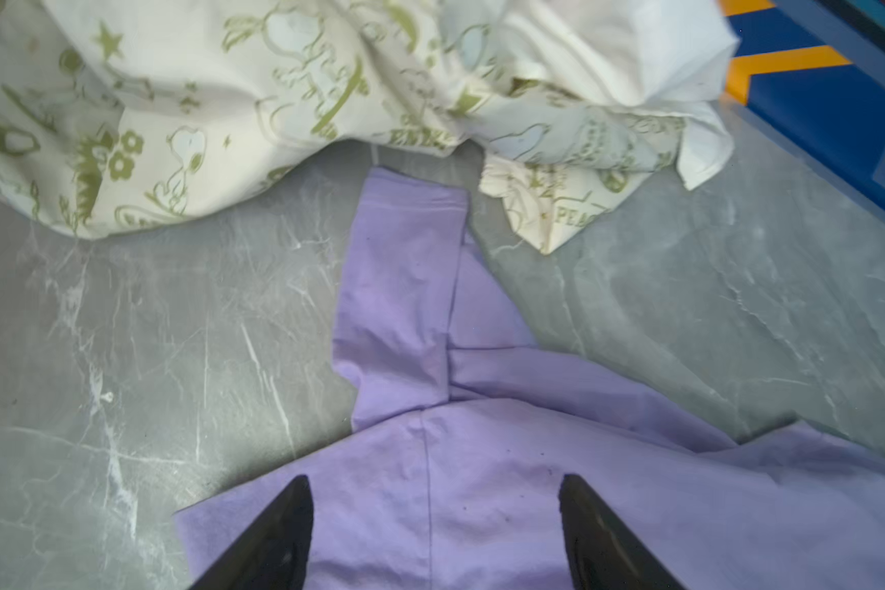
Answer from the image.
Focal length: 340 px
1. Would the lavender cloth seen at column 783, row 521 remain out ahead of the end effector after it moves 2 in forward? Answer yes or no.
Yes
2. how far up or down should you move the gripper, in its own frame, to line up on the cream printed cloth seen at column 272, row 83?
Move 9.9 cm up.
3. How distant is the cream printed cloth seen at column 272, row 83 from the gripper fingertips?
It's 18.1 cm.
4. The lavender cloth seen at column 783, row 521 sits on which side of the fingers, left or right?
Should be right.
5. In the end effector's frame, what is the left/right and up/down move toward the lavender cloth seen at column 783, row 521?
It's 23.0 cm right and 13.9 cm down.
